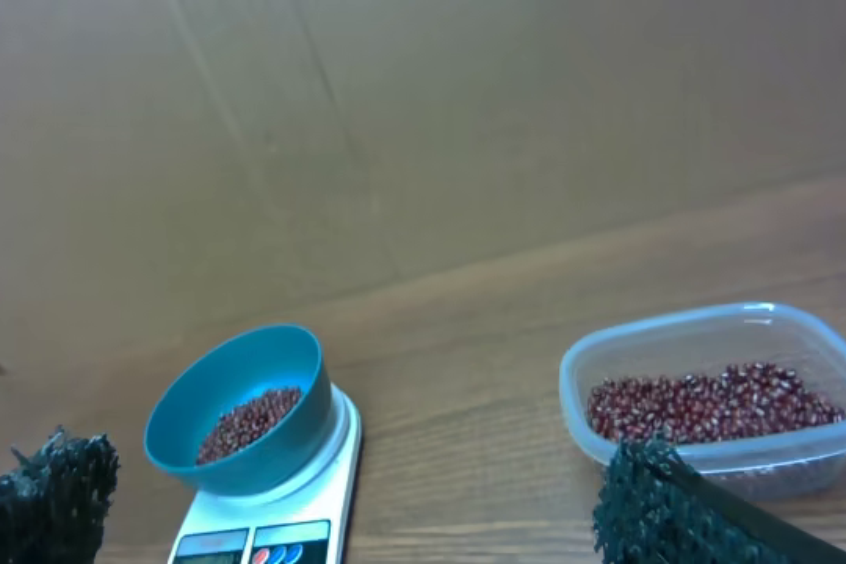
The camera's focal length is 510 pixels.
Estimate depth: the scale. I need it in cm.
40.1 centimeters.
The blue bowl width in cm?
15.5 centimeters.
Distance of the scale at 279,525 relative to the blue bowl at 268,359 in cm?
16.1 centimeters.
